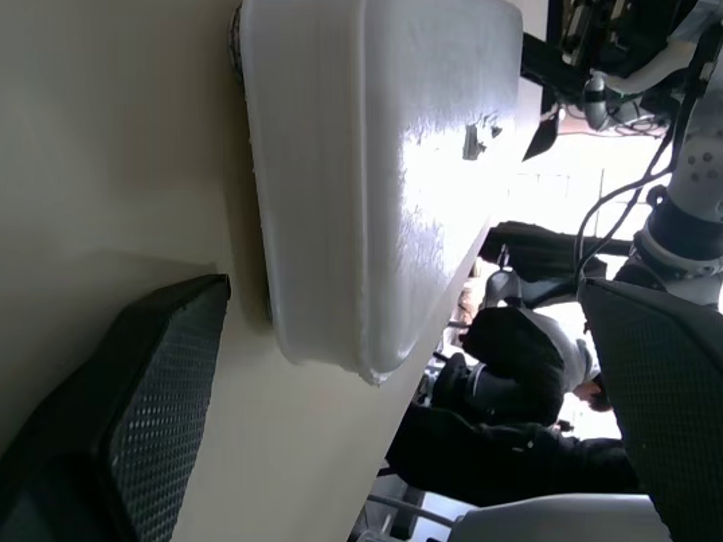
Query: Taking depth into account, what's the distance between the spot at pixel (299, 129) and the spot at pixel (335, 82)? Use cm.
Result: 1.0 cm
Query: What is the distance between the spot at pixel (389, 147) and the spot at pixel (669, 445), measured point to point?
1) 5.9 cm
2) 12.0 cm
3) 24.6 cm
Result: 1) 5.9 cm
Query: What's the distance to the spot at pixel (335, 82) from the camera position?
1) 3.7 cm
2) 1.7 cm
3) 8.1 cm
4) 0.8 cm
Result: 3) 8.1 cm
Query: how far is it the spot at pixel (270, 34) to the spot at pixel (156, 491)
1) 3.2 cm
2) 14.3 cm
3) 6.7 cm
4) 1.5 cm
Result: 3) 6.7 cm
